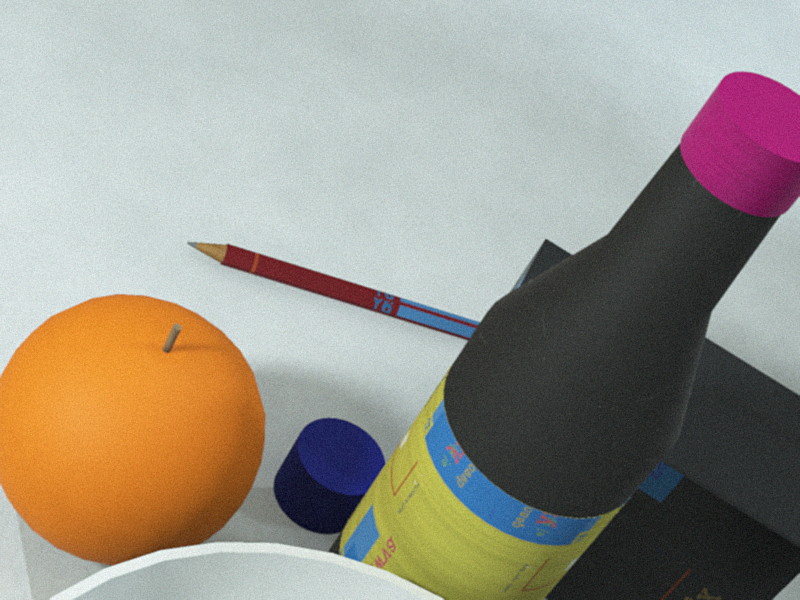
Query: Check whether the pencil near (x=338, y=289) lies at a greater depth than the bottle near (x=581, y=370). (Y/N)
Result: Y
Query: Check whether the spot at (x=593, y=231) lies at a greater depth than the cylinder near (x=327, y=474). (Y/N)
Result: Y
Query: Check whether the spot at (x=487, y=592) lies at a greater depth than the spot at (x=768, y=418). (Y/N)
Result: N
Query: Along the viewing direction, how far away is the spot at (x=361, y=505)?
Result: about 46.6 cm
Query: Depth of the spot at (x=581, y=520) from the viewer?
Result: about 41.5 cm
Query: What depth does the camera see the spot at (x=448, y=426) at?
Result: about 41.7 cm
